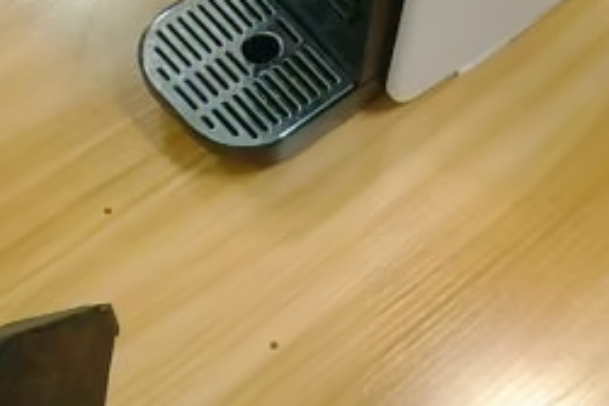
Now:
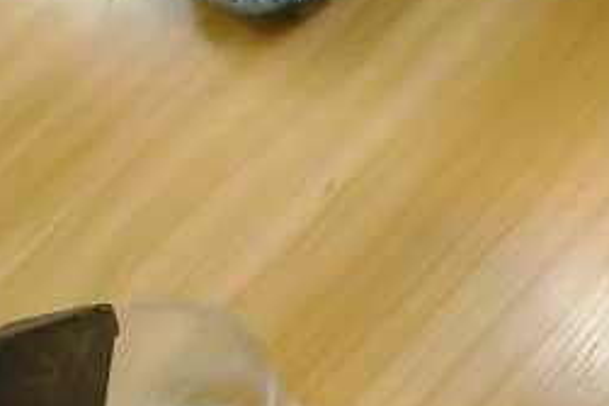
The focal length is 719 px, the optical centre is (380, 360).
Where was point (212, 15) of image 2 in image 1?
[180, 137]
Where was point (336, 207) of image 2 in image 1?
[281, 365]
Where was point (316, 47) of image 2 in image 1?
[287, 188]
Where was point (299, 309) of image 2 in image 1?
out of view
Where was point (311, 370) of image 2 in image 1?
out of view
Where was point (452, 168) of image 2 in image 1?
[408, 343]
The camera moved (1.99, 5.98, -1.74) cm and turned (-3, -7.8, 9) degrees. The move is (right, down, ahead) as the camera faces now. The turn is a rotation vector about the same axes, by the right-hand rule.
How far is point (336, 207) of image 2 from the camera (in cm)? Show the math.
Match in image 1: (281, 365)
Lens distortion: small
With the camera's turn undone = (281, 365) rotated by (3, 7.8, -9) degrees = (378, 335)
Shift in y = 335 - 207 = 128 px
Pixels from centre = 335 - 360 = -25 px
Depth = (focal length × move down - pixels from centre × move ahead) / shift = (719 × 5.98 - (-25) × (-1.74)) / 128 = (4299.62 - 43.5) / 128 = 4256.12 / 128 = 33.3 cm
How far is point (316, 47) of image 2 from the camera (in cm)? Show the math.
Match in image 1: (287, 188)
Lens distortion: small
With the camera's turn undone = (287, 188) rotated by (3, 7.8, -9) degrees = (356, 159)
Shift in y = 159 - 47 = 112 px
Pixels from centre = 159 - 360 = -201 px
Depth = (focal length × move down - pixels from centre × move ahead) / shift = (719 × 5.98 - (-201) × (-1.74)) / 112 = (4299.62 - 349.74) / 112 = 3949.88 / 112 = 35.3 cm
